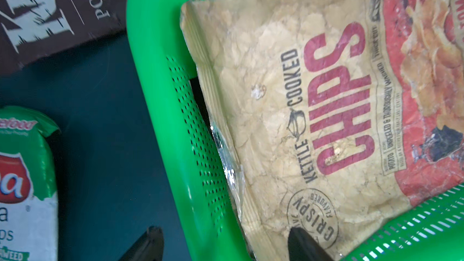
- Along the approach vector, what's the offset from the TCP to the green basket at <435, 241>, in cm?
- Roughly 2.4 centimetres.
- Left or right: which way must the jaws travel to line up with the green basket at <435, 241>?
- Right.
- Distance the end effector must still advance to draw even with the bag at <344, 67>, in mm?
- Roughly 81 millimetres.
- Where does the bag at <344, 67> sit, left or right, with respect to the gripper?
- Right.
